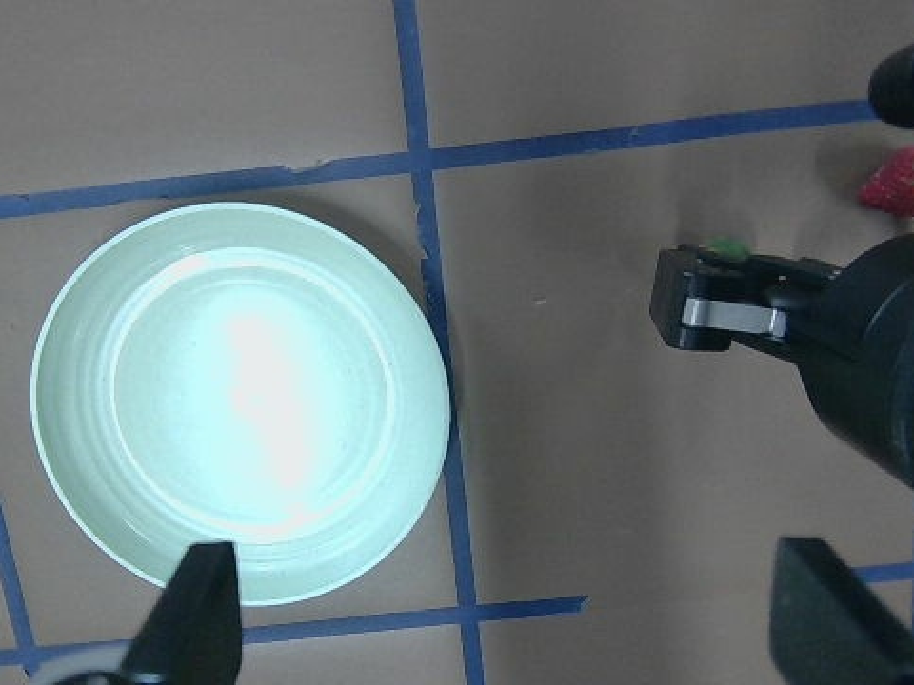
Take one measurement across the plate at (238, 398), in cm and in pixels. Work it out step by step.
Real size ~ 19.7 cm
Opposite edges: (36, 349), (443, 453)
Size in pixels = sqrt((443 - 36)**2 + (453 - 349)**2) = 420 px
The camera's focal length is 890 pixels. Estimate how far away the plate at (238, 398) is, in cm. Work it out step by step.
Depth = focal length * real size / size in pixels = 890 * 19.7 / 420 = 41.7 cm
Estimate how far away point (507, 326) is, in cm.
43.4
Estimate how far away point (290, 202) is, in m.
0.420
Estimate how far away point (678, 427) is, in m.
0.446
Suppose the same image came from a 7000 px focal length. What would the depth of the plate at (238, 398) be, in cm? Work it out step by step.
Depth = focal length * real size / size in pixels = 7000 * 19.7 / 420 = 328.3 cm
